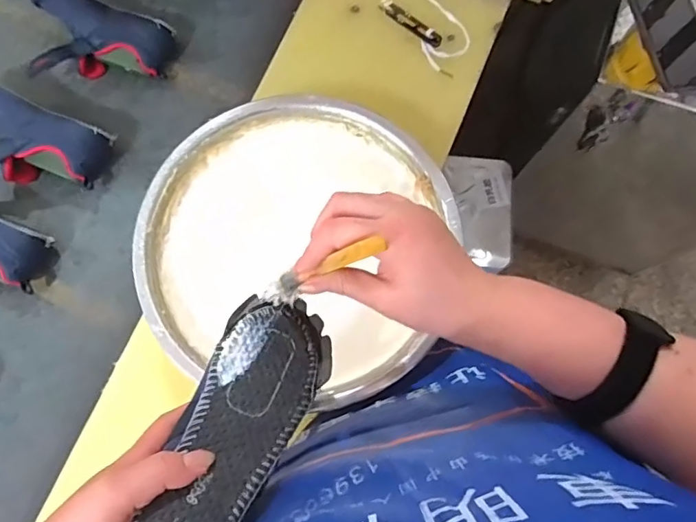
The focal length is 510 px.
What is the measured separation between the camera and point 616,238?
5.358ft

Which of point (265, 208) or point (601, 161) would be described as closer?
point (265, 208)

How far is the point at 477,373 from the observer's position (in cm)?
47.2

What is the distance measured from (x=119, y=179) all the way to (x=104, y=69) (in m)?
0.178

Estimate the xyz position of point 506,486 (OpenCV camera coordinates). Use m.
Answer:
(0.069, 0.099, 0.227)

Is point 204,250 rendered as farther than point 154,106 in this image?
No

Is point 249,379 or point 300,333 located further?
point 300,333

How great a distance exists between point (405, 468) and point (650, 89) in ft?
2.311

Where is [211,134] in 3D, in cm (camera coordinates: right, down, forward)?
(-15.6, -14.4, 56.7)

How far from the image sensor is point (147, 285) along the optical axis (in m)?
0.515

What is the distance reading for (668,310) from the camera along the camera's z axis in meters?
1.330

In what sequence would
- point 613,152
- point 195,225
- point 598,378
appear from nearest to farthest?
point 598,378
point 195,225
point 613,152

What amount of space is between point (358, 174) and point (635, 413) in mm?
377

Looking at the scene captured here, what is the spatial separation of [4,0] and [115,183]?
371 millimetres

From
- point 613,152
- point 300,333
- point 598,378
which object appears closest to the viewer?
point 598,378

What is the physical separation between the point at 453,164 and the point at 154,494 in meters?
0.962

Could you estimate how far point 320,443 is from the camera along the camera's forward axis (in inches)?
16.29

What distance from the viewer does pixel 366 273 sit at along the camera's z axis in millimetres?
345

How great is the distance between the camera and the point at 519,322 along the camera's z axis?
326mm

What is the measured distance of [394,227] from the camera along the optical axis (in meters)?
0.320

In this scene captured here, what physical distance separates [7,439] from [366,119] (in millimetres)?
589

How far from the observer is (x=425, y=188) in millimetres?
563

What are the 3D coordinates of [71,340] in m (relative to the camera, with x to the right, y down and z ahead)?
(-0.358, 0.103, 0.633)
